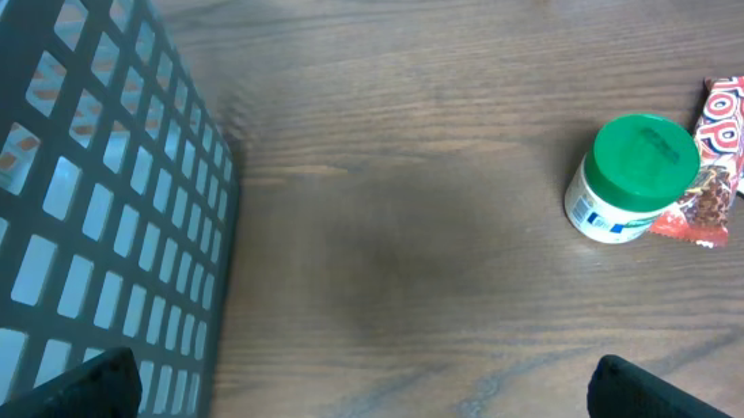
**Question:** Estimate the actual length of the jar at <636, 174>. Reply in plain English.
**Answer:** Estimated 9.8 cm.

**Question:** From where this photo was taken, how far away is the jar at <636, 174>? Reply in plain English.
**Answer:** The depth is 28.6 cm.

